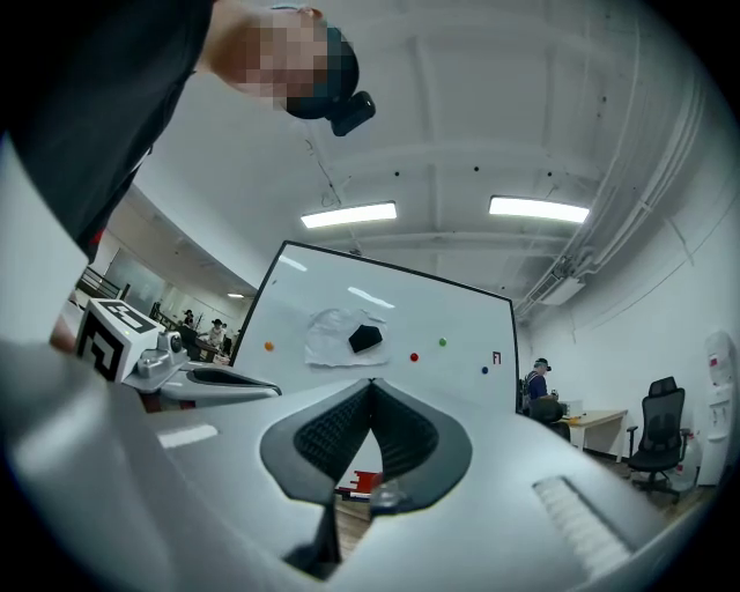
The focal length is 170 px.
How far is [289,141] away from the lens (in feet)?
5.158

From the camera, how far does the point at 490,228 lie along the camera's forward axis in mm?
2500

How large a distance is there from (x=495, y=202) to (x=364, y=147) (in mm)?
1755

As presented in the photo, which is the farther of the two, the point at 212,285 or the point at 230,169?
the point at 212,285

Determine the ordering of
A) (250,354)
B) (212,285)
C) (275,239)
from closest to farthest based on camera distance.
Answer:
(250,354), (275,239), (212,285)

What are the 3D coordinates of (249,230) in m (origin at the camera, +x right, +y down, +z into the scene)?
(-2.414, -1.243, 2.923)

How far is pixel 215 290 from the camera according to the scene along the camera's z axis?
3846 mm

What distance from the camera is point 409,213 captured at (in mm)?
2732

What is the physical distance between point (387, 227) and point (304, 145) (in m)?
1.870

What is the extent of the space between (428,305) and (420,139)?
87.35 inches

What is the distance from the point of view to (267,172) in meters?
1.966

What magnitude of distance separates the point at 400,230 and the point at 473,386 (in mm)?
2891

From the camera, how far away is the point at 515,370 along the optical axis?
2.130 feet

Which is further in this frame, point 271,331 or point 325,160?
point 325,160

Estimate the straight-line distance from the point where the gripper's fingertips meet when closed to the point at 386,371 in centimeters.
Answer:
53.0

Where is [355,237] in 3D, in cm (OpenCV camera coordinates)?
(-29.5, -102.9, 310.6)

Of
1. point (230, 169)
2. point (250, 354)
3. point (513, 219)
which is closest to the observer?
point (250, 354)

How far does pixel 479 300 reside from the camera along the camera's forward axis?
779 millimetres

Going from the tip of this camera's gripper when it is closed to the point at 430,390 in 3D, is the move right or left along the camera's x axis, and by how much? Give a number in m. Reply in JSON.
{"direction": "right", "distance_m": 0.223}

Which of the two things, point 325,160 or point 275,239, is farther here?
point 275,239

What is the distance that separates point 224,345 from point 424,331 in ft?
16.262

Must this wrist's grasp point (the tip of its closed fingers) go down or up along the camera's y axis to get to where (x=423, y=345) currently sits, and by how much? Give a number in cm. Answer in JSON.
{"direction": "down", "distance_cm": 14.6}

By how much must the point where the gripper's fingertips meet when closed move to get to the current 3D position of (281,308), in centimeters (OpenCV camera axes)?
(-33.7, 0.3, 51.6)

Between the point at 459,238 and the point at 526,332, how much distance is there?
12.075ft

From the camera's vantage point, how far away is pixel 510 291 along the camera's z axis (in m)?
3.494

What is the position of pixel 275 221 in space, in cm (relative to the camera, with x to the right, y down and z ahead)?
(-180.7, -136.3, 291.6)

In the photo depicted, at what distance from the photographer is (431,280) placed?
0.781 metres
